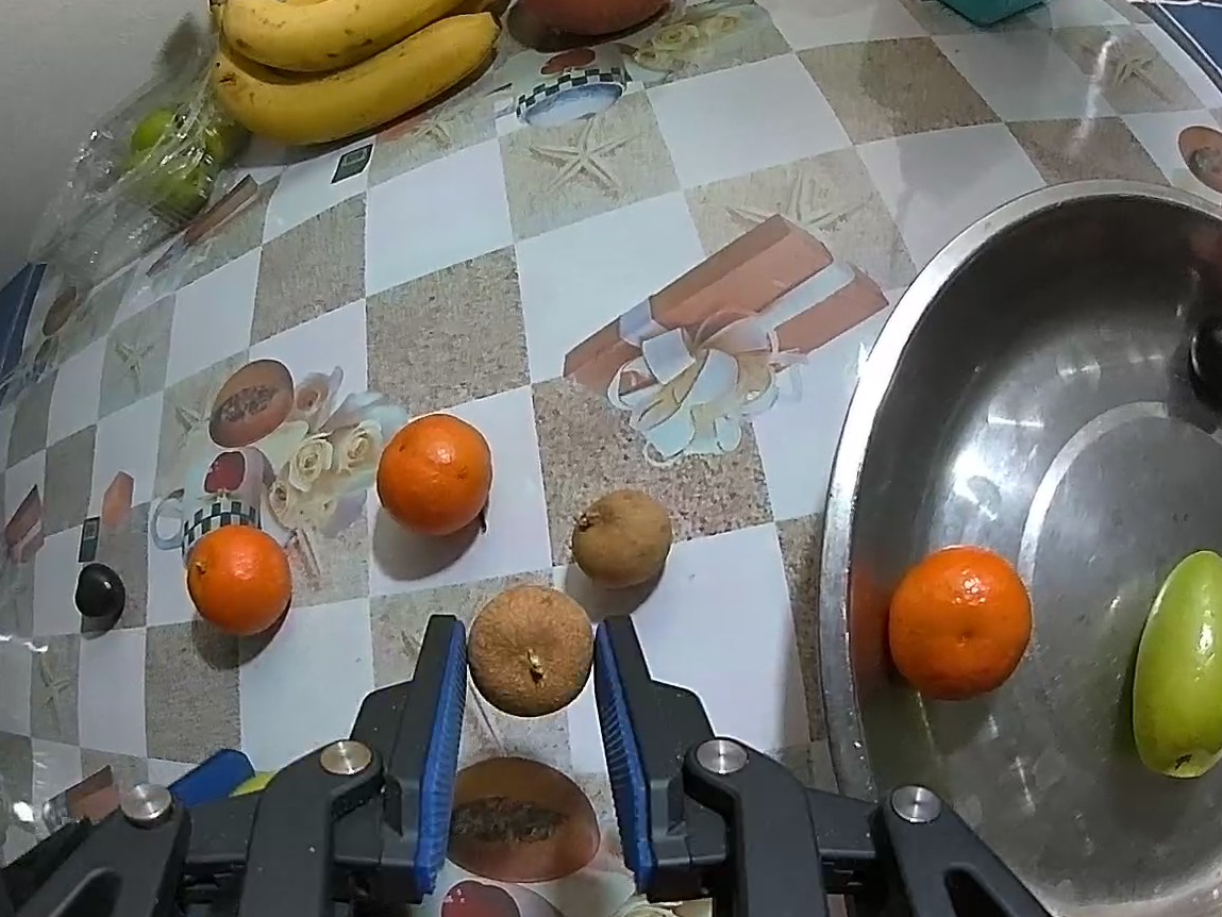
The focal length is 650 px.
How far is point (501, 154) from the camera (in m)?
0.253
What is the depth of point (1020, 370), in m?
0.149
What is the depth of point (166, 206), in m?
0.338
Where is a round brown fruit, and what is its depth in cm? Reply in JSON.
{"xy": [528, 640], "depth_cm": 11.6}
